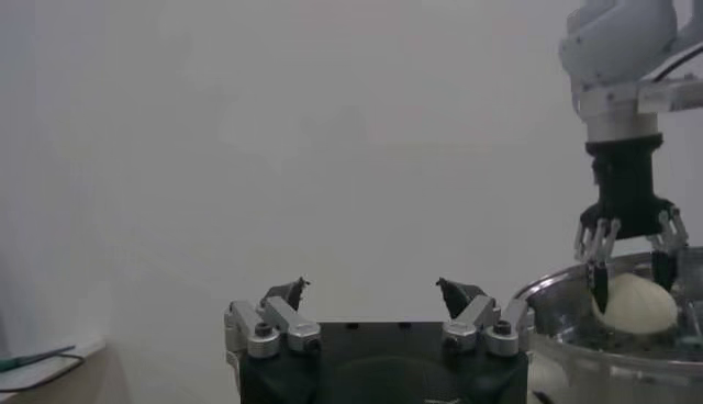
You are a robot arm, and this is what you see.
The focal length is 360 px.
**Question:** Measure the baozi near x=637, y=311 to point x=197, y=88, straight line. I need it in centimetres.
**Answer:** 70.2cm.

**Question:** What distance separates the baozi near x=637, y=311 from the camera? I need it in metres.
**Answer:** 0.372m.

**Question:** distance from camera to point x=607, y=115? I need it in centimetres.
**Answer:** 34.9cm.

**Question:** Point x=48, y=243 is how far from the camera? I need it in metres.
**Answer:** 0.656m.

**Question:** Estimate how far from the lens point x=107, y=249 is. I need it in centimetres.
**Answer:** 65.5cm.

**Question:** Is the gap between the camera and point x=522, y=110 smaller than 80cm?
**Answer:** Yes.

